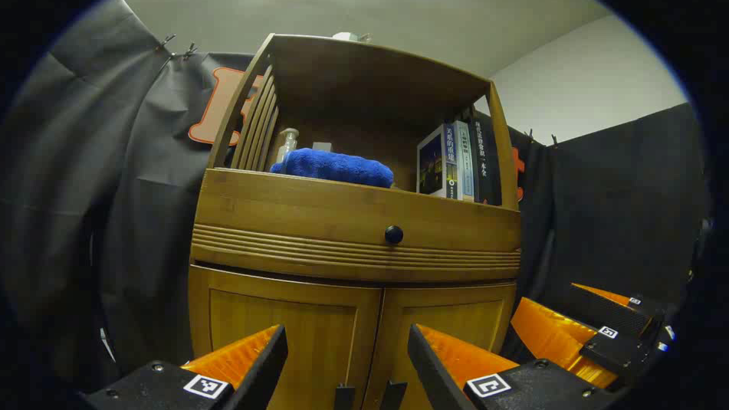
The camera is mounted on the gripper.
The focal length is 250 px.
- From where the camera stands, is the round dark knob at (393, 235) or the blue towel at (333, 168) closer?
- The round dark knob
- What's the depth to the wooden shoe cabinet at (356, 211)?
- 0.318 m
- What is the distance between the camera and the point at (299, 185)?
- 0.311 m
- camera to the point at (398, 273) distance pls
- 0.310 m
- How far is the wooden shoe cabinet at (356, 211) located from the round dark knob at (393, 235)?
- 0.060 m
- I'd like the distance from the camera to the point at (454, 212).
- 0.349 m
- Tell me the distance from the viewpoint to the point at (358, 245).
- 0.308 m
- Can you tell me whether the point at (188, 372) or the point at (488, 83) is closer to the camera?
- The point at (188, 372)
